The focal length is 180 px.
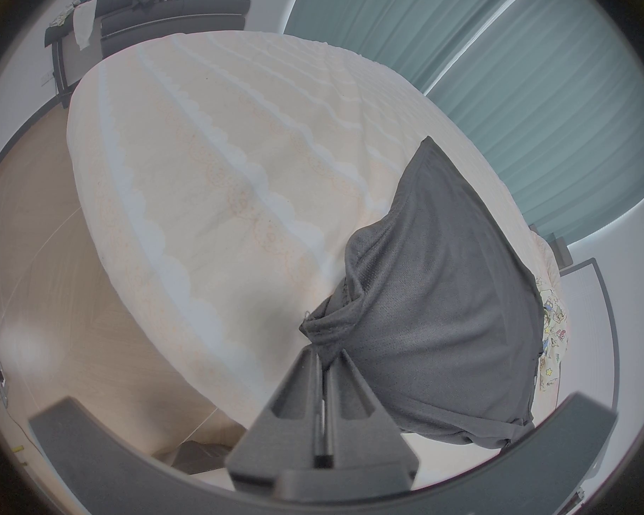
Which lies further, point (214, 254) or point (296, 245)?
point (296, 245)

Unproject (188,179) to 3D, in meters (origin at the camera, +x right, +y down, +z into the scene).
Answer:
(-0.088, -0.051, 0.099)

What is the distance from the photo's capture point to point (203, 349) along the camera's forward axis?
77 millimetres

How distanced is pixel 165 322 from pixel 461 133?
4.126 feet

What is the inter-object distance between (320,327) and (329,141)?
174 mm

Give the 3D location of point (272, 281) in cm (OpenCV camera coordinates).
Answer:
(-2.8, 1.3, 10.0)

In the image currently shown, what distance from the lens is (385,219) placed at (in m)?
0.148

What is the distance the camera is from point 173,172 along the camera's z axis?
0.312 ft

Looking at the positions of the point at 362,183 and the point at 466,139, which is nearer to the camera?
the point at 362,183

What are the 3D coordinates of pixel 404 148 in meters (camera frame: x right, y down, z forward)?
(0.126, -0.165, 0.239)

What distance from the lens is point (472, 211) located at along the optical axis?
0.255m

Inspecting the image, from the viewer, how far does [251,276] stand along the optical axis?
3.81 inches

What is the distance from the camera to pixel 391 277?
0.127 metres

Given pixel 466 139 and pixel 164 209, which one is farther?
pixel 466 139

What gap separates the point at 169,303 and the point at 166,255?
0.026 m

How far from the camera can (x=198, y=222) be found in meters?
0.093

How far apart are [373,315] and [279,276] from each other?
63mm

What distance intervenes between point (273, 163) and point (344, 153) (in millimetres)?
79

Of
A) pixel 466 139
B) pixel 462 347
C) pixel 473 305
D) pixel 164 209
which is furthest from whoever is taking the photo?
pixel 466 139

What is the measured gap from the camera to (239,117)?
5.29 inches

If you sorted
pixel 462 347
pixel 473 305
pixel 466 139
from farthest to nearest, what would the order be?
1. pixel 466 139
2. pixel 473 305
3. pixel 462 347

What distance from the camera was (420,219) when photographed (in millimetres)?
171

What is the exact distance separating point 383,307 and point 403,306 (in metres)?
0.019
